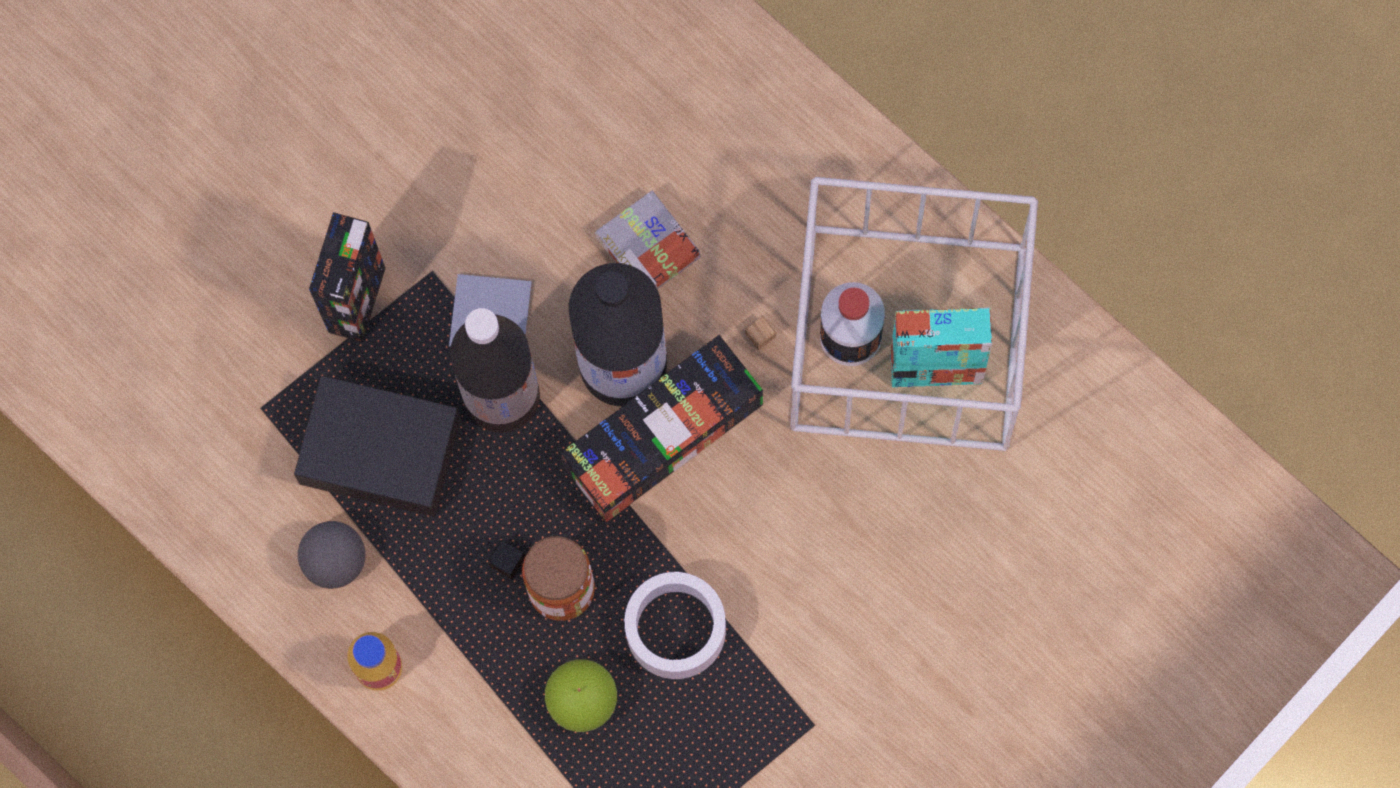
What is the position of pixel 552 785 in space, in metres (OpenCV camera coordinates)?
(-0.144, 0.383, 3.915)

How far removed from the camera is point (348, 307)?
3874 mm

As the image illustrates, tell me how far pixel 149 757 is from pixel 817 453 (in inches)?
38.98

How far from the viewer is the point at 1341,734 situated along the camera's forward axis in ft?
14.843

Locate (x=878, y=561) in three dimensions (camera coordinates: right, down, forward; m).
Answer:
(0.176, 0.166, 3.959)

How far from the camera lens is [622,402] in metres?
3.979

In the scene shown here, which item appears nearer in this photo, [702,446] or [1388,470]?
[702,446]

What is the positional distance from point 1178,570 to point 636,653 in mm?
543

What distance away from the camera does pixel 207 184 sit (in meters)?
4.055

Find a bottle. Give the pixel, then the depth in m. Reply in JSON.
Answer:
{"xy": [495, 371], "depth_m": 3.786}

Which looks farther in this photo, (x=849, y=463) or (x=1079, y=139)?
(x=1079, y=139)

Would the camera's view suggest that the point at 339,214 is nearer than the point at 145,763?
Yes

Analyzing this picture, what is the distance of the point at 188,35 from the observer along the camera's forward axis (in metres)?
4.090

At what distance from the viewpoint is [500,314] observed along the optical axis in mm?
4014

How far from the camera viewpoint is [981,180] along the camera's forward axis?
4673mm

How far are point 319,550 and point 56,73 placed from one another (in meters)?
0.586

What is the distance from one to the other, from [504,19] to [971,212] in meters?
0.516

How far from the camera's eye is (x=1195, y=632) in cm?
393.9
